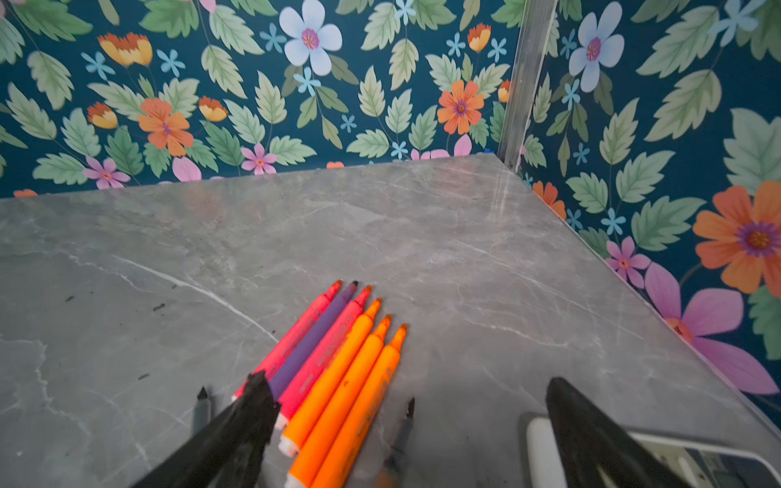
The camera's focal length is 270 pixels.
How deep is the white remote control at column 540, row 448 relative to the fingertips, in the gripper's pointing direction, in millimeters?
About 39 mm, forward only.
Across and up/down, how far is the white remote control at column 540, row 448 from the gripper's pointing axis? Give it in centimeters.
You'd move 8.8 cm to the right and 10.4 cm down.
